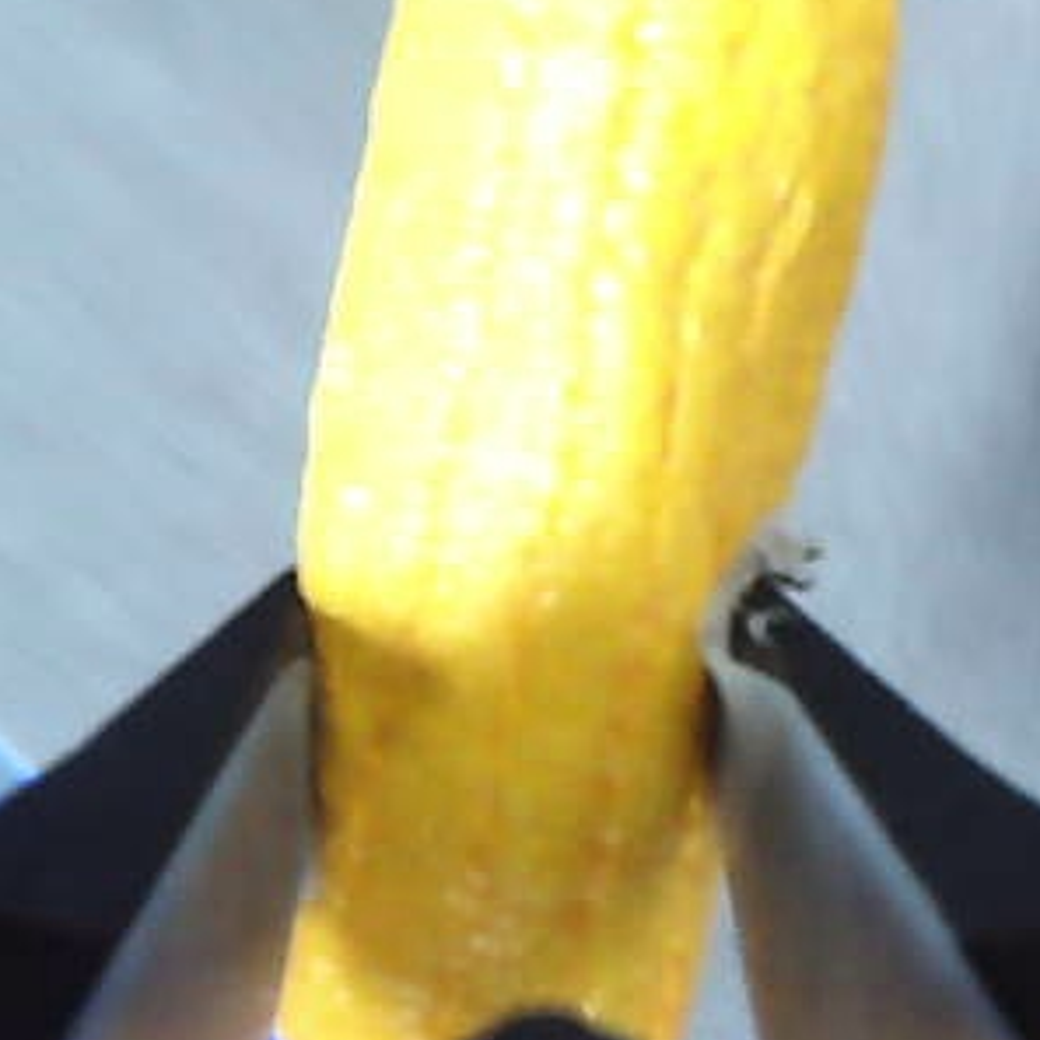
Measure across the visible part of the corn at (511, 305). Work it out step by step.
Actual size: about 3.7 cm
Edges: (337, 267), (827, 374)
Size in the image = sqrt((827 - 337)^2 + (374 - 267)^2) = 502 px
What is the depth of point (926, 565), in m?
0.268
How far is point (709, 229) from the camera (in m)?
0.104
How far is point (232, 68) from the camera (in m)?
0.317
